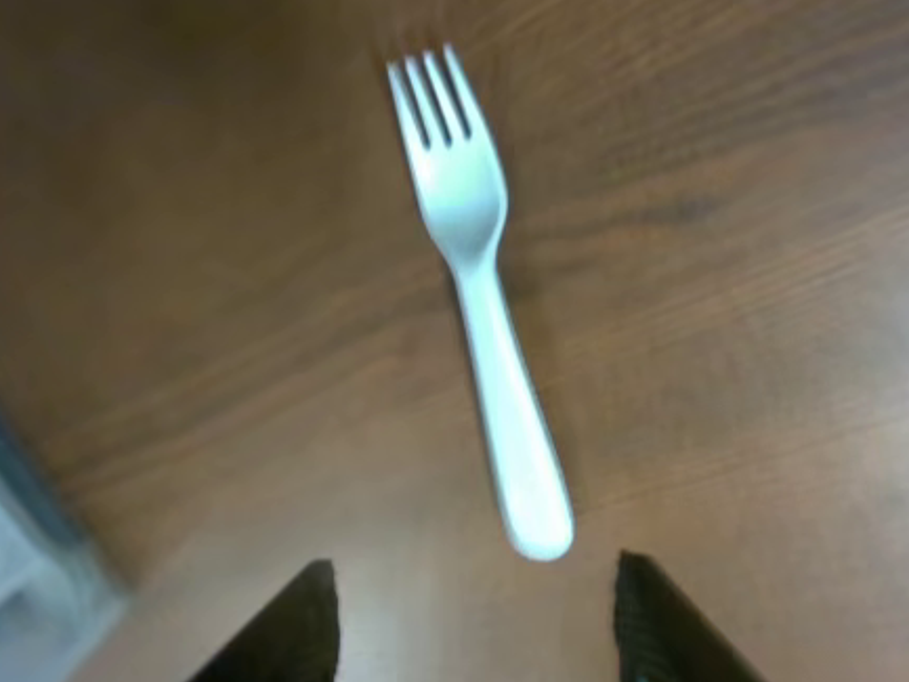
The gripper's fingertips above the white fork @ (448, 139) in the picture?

No.

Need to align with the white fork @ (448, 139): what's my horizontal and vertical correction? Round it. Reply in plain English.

Jog 0.00 m left and 0.04 m up.

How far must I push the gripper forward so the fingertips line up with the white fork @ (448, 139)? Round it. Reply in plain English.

0.13 m forward.

